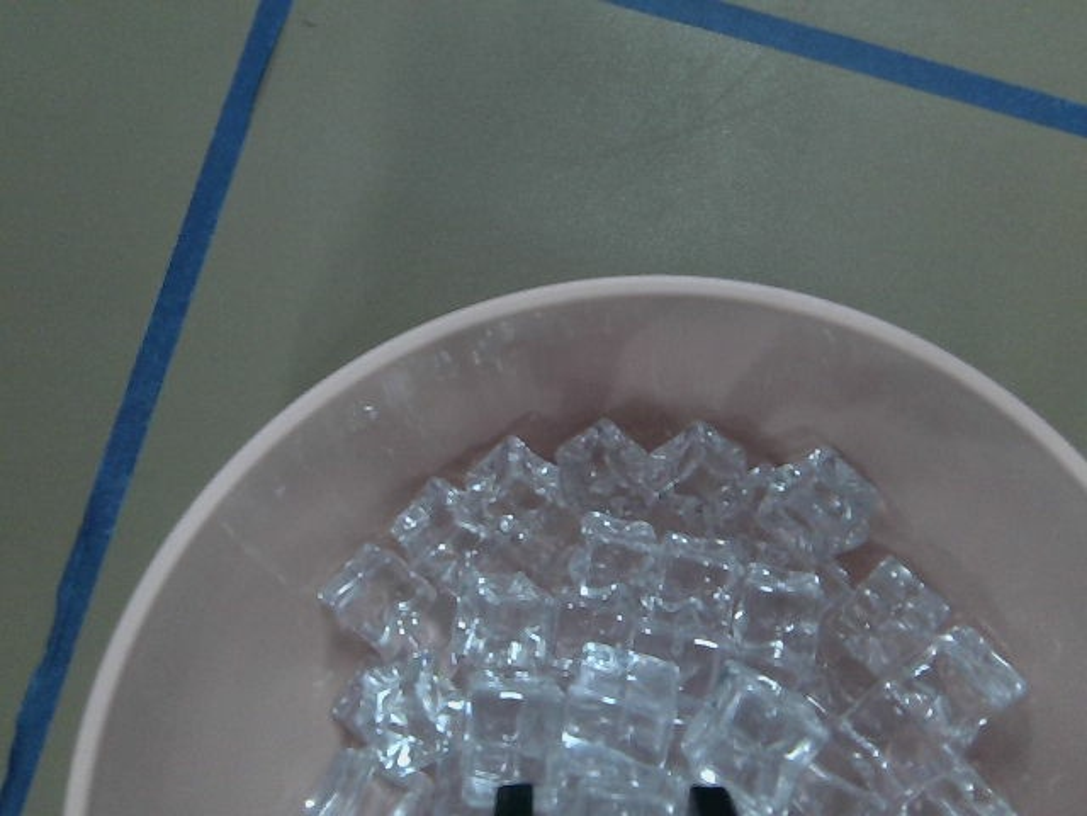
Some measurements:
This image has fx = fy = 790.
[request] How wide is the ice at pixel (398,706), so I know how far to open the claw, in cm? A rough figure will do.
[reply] 3 centimeters
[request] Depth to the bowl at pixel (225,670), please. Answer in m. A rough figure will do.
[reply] 0.16 meters
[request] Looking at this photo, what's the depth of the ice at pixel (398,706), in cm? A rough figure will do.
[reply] 19 centimeters
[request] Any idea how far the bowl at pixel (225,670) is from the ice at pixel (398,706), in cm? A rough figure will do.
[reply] 4 centimeters
